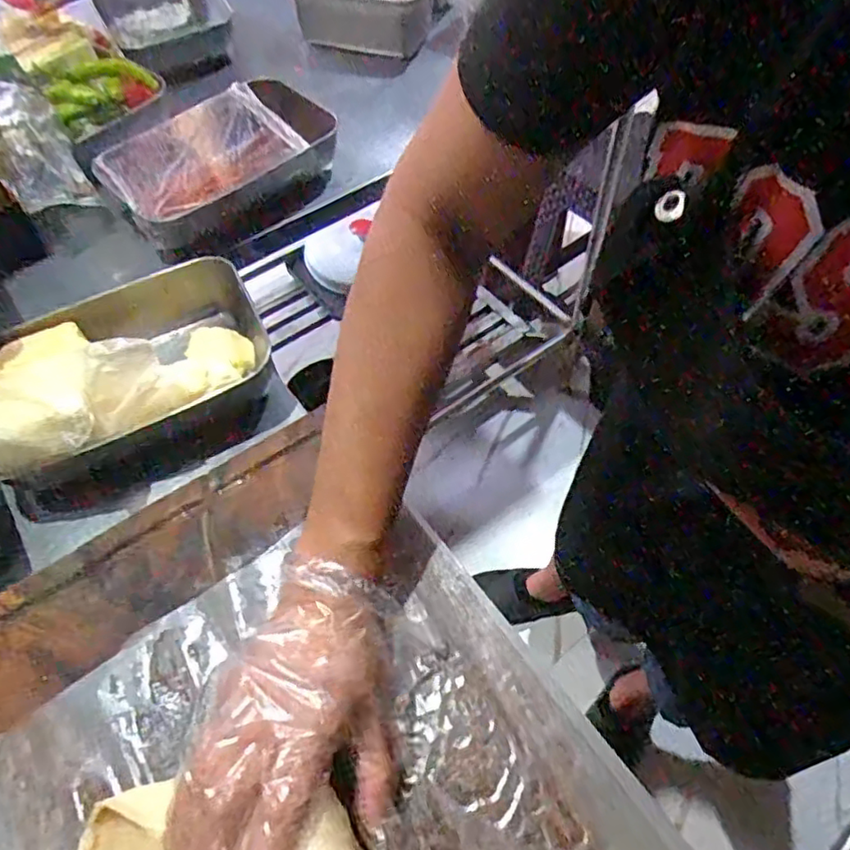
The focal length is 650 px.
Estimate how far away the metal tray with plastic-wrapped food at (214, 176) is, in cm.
67.9
